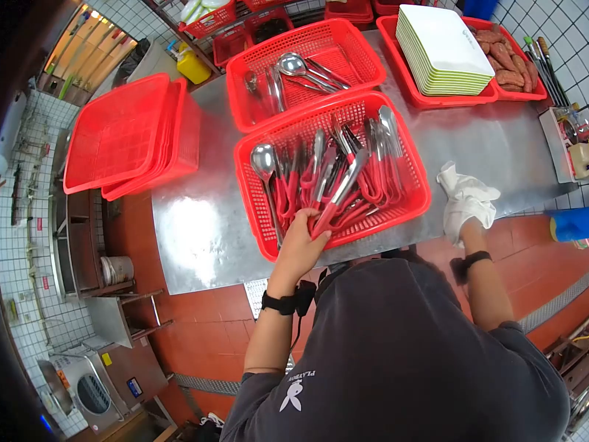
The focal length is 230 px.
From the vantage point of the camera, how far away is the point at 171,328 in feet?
6.125

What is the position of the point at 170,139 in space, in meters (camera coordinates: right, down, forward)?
(-0.384, -0.241, 0.578)

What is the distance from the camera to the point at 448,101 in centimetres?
45.3

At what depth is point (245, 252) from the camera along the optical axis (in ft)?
2.280

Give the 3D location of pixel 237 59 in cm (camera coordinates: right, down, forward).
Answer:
(-21.6, -53.6, 60.4)

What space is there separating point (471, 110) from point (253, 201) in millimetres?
719

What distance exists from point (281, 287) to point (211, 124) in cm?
71.0

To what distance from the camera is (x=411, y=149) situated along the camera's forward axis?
1.527ft

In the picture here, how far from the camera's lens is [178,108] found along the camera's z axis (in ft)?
1.925

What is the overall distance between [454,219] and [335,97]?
45.4 centimetres

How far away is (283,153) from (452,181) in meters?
0.473

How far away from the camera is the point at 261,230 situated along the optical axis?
553 millimetres

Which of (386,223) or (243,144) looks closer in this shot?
(386,223)

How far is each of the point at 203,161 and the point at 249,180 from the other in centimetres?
30.0

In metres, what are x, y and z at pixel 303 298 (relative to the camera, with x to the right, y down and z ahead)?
(0.014, 0.146, 0.413)

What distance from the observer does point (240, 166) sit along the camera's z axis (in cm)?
56.8

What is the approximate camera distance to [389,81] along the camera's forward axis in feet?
1.943

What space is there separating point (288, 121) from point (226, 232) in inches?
15.63

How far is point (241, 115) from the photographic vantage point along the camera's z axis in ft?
1.935
